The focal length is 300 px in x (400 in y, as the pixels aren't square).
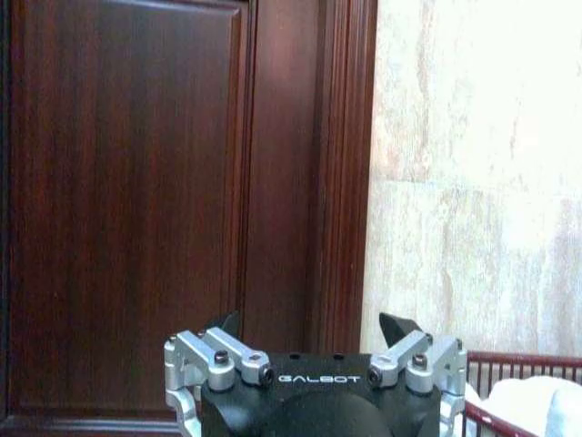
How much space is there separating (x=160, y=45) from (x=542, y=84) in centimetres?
66.1

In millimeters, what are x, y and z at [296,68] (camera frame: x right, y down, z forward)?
(3, -213, 556)

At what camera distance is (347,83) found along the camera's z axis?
449mm

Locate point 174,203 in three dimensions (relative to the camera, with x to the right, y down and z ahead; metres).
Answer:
(-0.225, -0.023, 0.549)

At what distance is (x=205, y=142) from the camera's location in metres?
0.549

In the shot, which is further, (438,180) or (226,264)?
(226,264)

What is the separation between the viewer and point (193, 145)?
0.548m

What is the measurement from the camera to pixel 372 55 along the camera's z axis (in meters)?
0.446

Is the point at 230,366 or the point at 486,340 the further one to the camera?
the point at 486,340

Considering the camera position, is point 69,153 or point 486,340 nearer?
point 486,340

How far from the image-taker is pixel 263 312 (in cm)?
56.5

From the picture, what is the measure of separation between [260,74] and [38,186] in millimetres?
428

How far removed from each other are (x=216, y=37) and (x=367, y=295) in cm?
43.7

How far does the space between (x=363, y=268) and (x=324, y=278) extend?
0.203 feet

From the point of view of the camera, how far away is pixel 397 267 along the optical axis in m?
0.475

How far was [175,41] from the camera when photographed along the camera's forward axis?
1.772 ft

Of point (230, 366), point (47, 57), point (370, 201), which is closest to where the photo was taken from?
point (230, 366)

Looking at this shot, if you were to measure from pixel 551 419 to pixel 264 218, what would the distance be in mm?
442

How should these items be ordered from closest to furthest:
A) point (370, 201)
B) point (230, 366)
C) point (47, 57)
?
point (230, 366) → point (370, 201) → point (47, 57)

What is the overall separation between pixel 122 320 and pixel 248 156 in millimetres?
331

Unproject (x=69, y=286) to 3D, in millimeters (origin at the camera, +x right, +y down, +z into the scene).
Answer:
(-415, 91, 539)

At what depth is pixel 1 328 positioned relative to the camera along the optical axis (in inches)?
20.88

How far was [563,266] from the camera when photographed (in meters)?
0.498
